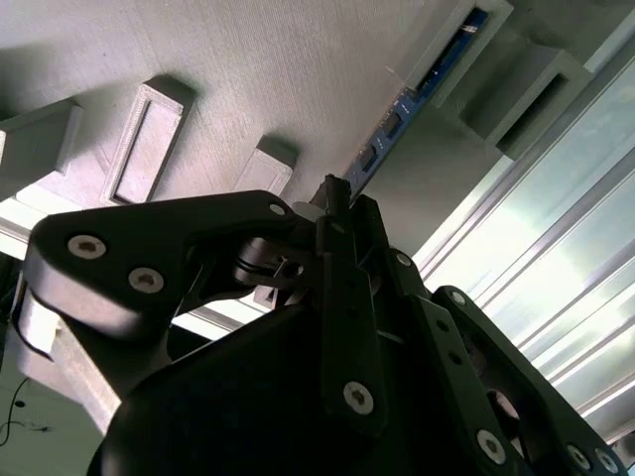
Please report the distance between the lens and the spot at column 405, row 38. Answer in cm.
Roughly 14.2 cm
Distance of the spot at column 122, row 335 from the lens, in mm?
Roughly 68 mm
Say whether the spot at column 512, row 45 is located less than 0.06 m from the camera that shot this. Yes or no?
No
